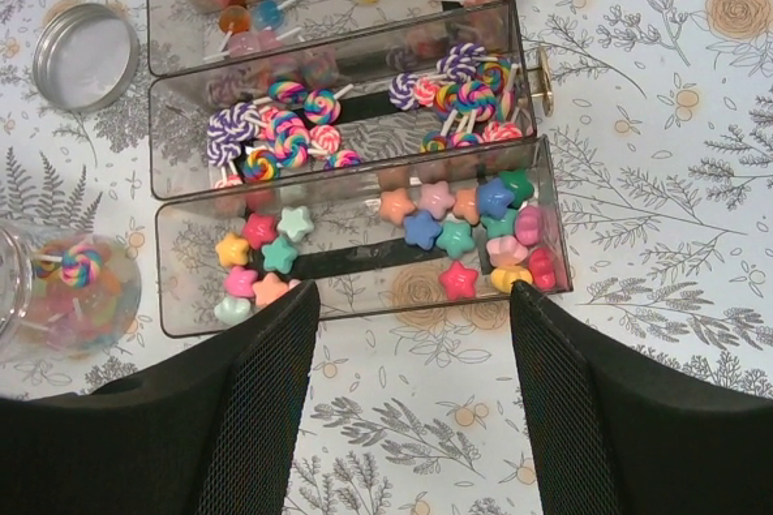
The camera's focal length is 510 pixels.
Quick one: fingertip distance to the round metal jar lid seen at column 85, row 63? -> 39.1 cm away.
